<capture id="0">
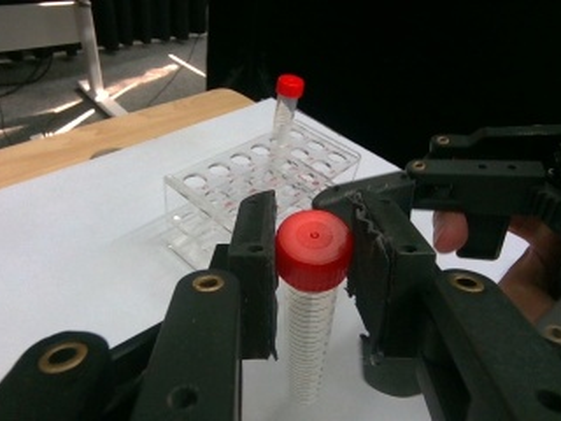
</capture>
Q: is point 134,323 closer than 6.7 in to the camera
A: no
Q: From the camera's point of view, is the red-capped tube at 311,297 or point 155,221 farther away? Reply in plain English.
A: Of point 155,221 and the red-capped tube at 311,297, the camera is farther from point 155,221.
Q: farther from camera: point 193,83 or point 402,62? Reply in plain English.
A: Between point 193,83 and point 402,62, the greater distance from the camera belongs to point 193,83.
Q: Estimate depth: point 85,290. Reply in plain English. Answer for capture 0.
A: The distance from the camera to point 85,290 comes out to 10.9 in.
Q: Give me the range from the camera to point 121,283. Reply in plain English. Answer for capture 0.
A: Point 121,283 appears at a camera distance of 11.3 in.
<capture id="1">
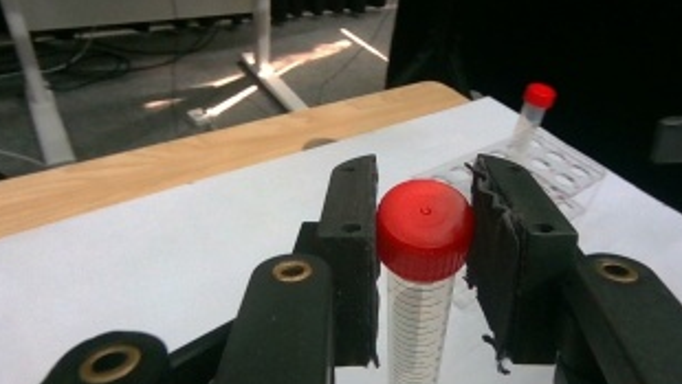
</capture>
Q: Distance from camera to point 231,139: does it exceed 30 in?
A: no
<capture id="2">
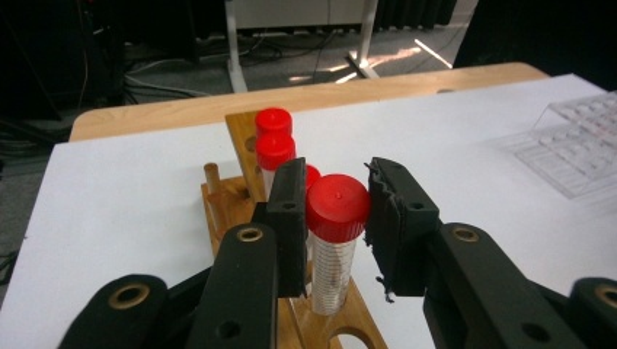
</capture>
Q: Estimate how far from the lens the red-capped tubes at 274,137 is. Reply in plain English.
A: The camera sees the red-capped tubes at 274,137 at a depth of 6.5 in.
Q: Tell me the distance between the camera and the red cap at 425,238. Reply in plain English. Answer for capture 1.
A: From where the picture was taken, the red cap at 425,238 is about 3.5 in away.
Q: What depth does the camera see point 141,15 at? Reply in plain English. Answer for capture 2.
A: The estimated depth of point 141,15 from the camera is 62.0 in.
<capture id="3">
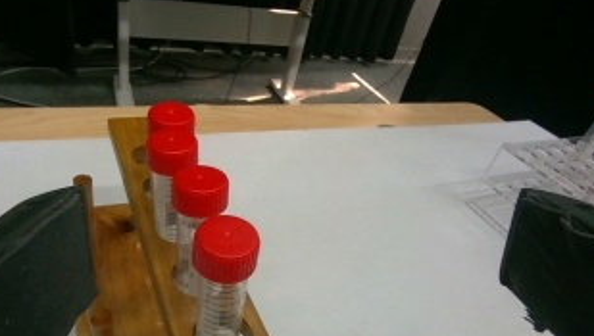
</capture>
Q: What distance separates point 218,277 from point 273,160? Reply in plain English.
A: Taking depth into account, point 218,277 and point 273,160 are 11.6 in apart.
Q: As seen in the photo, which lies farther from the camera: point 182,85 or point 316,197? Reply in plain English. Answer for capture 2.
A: Of point 182,85 and point 316,197, the more distant from the viewpoint is point 182,85.
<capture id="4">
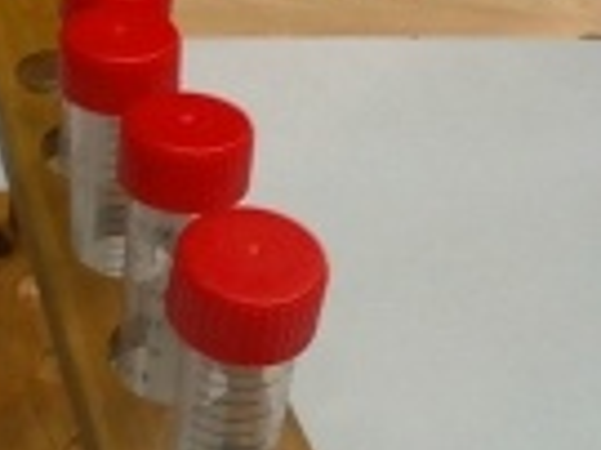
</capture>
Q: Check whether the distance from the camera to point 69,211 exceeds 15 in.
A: no
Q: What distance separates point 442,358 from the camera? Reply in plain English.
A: Looking through the camera, point 442,358 is about 12.2 in away.
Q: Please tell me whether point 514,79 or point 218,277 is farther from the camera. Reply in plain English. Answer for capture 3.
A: Ranking point 514,79 and point 218,277 by depth, the farther comes out as point 514,79.
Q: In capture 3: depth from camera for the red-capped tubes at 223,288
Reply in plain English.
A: Looking through the camera, the red-capped tubes at 223,288 are about 5.1 in away.
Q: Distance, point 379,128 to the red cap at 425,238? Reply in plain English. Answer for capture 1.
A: In the real scene, point 379,128 and the red cap at 425,238 are separated by 19.3 in, point to point.
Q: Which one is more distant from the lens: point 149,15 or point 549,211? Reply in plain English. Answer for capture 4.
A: Measured from the camera, the farther of point 149,15 and point 549,211 is point 549,211.
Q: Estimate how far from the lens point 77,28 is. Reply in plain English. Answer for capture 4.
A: In camera coordinates, point 77,28 has a depth of 6.4 in.
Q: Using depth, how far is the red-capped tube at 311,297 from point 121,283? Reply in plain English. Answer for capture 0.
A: Going straight from the red-capped tube at 311,297 to point 121,283 covers 9.1 in.
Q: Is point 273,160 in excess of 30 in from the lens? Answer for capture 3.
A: no
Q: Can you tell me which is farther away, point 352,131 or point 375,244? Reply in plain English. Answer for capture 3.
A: Between point 352,131 and point 375,244, the object deeper in the scene is point 352,131.
